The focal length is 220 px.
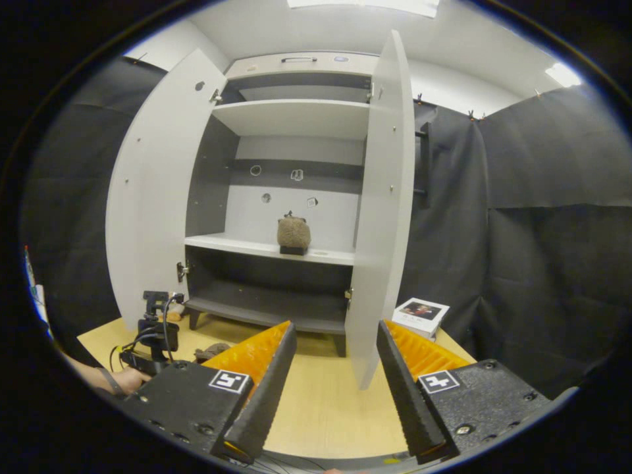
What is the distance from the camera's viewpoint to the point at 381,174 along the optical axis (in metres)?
0.301

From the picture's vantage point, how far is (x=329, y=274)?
27.59 inches

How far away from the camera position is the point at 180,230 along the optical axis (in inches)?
18.80

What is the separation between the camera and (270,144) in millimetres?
729

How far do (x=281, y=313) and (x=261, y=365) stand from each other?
44.9 centimetres

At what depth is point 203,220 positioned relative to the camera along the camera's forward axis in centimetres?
60.2

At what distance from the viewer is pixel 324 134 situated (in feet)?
2.197

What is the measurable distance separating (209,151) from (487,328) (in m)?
1.567

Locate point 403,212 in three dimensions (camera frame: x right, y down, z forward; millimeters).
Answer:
(94, -30, 212)

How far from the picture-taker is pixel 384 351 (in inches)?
4.41

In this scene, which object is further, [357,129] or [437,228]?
[437,228]

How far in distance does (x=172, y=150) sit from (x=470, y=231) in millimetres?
1302

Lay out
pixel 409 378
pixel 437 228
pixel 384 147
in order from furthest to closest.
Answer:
1. pixel 437 228
2. pixel 384 147
3. pixel 409 378

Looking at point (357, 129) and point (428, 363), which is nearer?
point (428, 363)

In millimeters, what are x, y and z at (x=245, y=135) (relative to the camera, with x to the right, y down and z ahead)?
(-289, -453, 715)

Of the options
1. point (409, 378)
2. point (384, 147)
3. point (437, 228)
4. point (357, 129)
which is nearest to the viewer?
point (409, 378)

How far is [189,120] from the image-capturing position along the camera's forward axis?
0.389 meters

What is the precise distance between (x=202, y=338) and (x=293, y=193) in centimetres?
61.9

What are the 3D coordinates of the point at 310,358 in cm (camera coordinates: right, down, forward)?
(-2.2, 35.6, 46.3)

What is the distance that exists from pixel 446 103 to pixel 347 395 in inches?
64.80

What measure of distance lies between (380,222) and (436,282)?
0.940 metres

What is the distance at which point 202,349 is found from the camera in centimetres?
42.2

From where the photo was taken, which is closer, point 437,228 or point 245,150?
point 245,150
